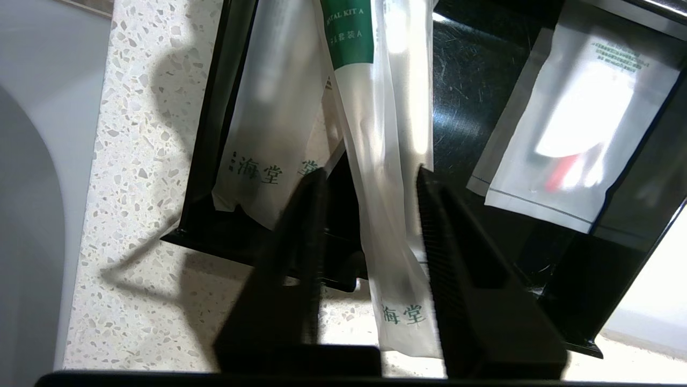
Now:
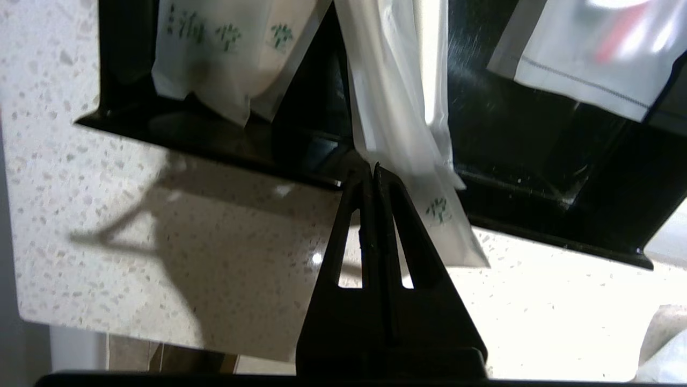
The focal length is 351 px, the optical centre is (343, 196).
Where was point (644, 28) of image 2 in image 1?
[579, 169]
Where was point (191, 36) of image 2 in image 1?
[246, 173]
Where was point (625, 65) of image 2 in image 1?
[569, 194]
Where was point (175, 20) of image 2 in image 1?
[236, 162]
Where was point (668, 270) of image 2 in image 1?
[633, 354]
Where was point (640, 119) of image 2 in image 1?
[586, 231]
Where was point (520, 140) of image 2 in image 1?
[495, 242]
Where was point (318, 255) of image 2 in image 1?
[327, 331]
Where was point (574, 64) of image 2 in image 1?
[529, 192]
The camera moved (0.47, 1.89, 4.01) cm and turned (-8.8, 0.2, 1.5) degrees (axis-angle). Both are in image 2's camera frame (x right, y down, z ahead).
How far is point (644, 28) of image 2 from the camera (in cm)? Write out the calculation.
In image 1: (579, 169)
Lens distortion: small
Corrected for the turn = (579, 169) rotated by (8.8, -0.2, -1.5) degrees = (582, 107)
Parallax in y = 107 - 28 = 79 px
Pixels from centre = 107 - 196 = -89 px
Depth = (focal length × move down - pixels from centre × move ahead) / parallax = (351 × 1.89 - (-89) × 4.01) / 79 = (663.39 - (-356.89)) / 79 = 1020.28 / 79 = 12.9 cm
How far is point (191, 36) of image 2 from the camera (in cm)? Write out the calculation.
In image 1: (246, 173)
Lens distortion: small
Corrected for the turn = (246, 173) rotated by (8.8, -0.2, -1.5) degrees = (241, 120)
Parallax in y = 120 - 36 = 84 px
Pixels from centre = 120 - 196 = -76 px
Depth = (focal length × move down - pixels from centre × move ahead) / parallax = (351 × 1.89 - (-76) × 4.01) / 84 = (663.39 - (-304.76)) / 84 = 968.15 / 84 = 11.5 cm
